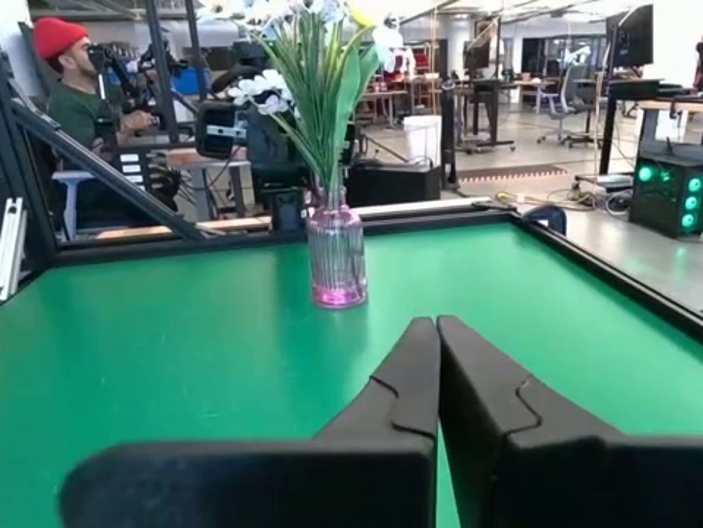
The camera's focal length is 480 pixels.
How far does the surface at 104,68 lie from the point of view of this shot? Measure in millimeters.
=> 2335
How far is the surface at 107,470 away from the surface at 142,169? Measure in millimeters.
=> 2339
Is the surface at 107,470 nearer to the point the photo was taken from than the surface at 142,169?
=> yes
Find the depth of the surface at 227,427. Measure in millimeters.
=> 353
